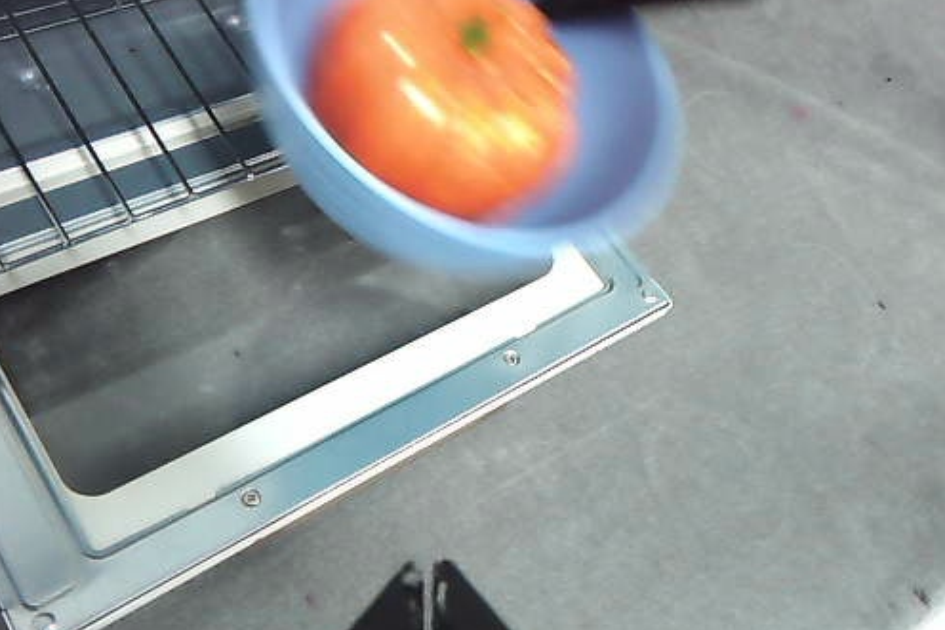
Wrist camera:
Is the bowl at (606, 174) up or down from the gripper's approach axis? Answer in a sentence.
In the end effector's frame, the vertical direction toward the bowl at (606, 174) is up.
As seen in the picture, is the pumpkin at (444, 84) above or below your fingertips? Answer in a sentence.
In the picture, the pumpkin at (444, 84) is above the fingertips.
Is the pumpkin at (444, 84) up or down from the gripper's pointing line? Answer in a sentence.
In the tool frame, pointing straight at the pumpkin at (444, 84) requires the gripper to move up.
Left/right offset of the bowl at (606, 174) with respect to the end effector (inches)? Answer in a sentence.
Taken left-right from the claw, the bowl at (606, 174) is located 2.2 inches right.
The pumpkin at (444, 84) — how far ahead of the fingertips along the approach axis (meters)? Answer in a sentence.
The remaining forward travel before the fingers are even with the pumpkin at (444, 84) is 0.164 meters.
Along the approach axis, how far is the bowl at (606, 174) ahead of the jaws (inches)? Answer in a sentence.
Along the tool axis, the bowl at (606, 174) sits beyond the tool tip by 7.2 inches.
